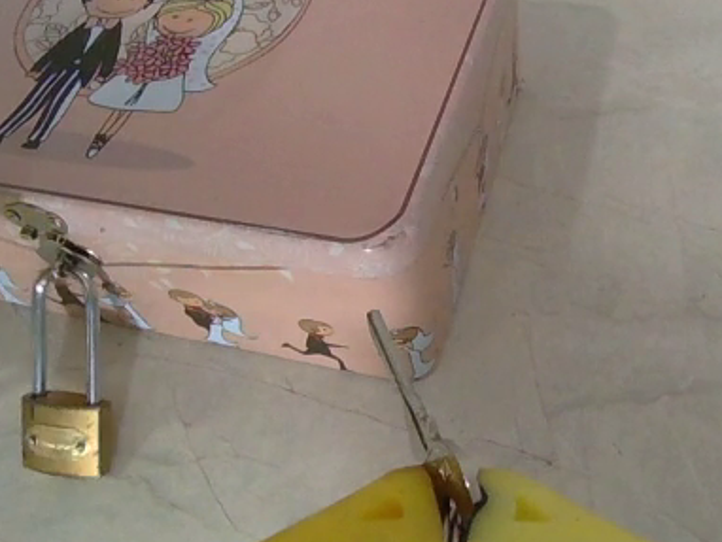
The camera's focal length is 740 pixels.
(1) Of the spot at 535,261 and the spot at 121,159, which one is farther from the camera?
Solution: The spot at 535,261
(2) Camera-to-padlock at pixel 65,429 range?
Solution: Approximately 26.5 cm
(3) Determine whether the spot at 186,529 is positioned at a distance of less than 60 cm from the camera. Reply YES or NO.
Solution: YES
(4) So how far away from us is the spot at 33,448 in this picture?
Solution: Approximately 26.9 cm
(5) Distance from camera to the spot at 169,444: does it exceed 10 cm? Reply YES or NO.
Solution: YES
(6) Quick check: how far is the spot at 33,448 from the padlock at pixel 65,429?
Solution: Approximately 1.4 cm
